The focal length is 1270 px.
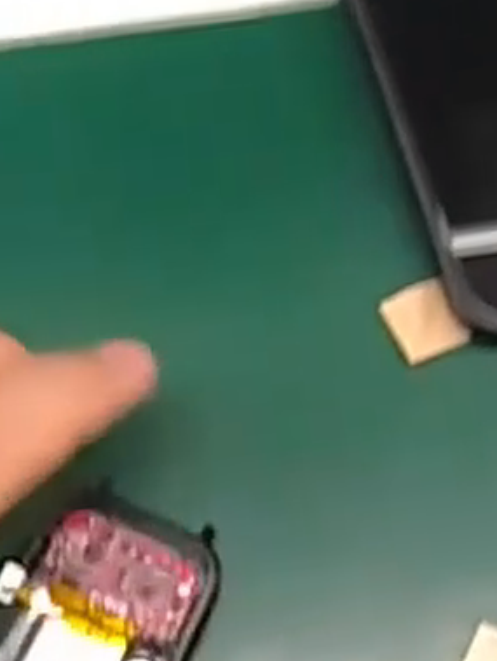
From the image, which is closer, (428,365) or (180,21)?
(428,365)

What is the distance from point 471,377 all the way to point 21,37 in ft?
0.447

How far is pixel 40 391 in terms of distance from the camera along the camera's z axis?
21.6 cm

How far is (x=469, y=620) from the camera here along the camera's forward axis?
26.3cm

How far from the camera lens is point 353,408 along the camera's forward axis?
277mm

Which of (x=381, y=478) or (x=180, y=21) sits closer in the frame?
(x=381, y=478)

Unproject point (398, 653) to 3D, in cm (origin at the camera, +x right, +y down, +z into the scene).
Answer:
(2.9, 6.3, 26.0)

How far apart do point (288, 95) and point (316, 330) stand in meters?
0.060

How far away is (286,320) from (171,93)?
6.6cm

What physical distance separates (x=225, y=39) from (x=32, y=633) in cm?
14.7

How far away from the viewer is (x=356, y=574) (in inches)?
10.49

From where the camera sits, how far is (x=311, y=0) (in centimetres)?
31.0

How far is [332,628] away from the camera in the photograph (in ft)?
0.861

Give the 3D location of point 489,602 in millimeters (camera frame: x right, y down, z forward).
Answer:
(48, 54, 264)

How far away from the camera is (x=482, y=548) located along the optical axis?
269 mm

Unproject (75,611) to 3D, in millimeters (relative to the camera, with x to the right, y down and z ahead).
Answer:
(-34, 54, 254)

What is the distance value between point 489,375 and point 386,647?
2.42 inches

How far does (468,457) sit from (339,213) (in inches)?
2.43

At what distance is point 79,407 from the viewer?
0.724 ft

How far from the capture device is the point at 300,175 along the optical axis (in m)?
0.298
